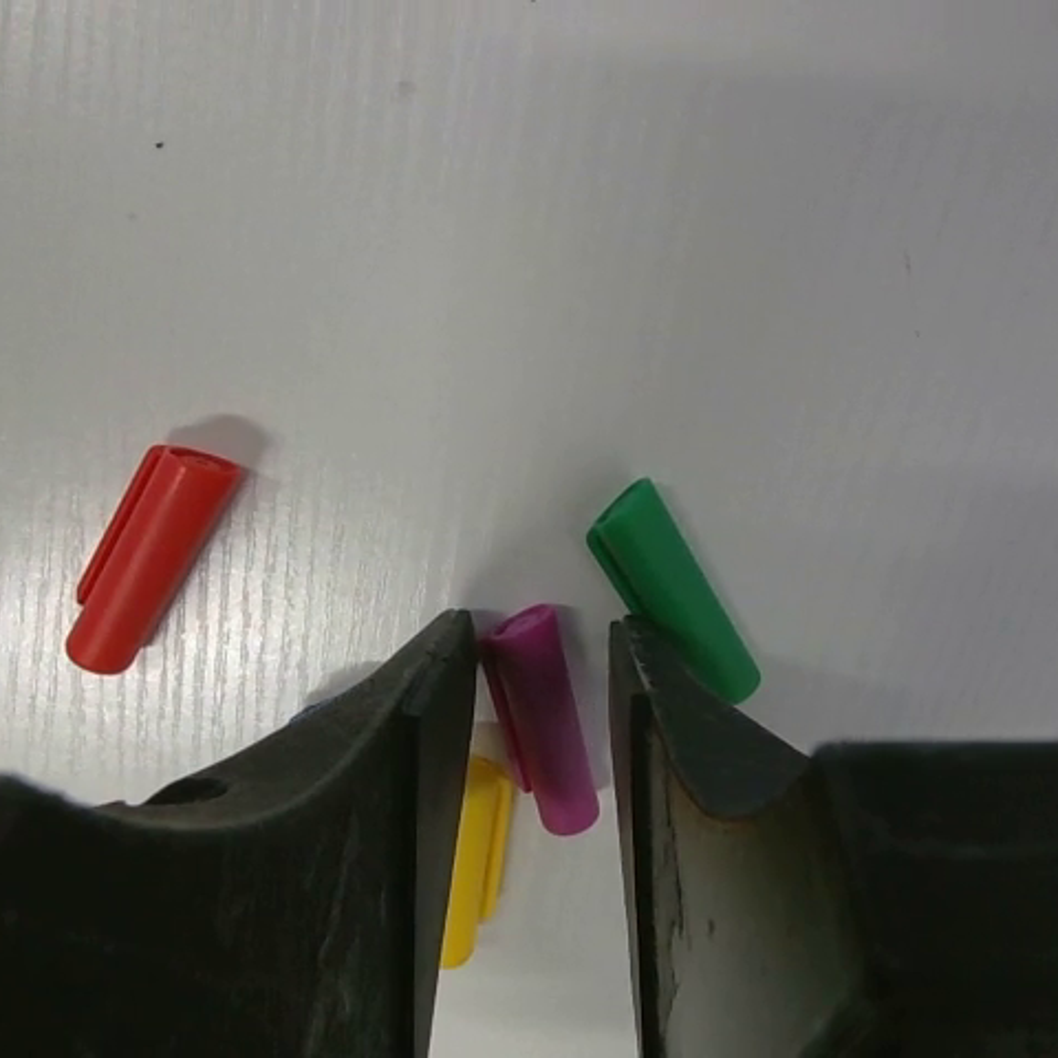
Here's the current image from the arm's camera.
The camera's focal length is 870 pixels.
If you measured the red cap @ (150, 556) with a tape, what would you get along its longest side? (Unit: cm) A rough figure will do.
close to 4 cm
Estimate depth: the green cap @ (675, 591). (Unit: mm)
142 mm.
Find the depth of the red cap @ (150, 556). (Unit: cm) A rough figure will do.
Maybe 14 cm.
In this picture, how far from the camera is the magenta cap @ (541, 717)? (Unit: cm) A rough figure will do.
That's 15 cm.
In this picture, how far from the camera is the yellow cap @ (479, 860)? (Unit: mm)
It's roughly 159 mm from the lens.
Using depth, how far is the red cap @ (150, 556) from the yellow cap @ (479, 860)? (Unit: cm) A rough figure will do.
8 cm or so.
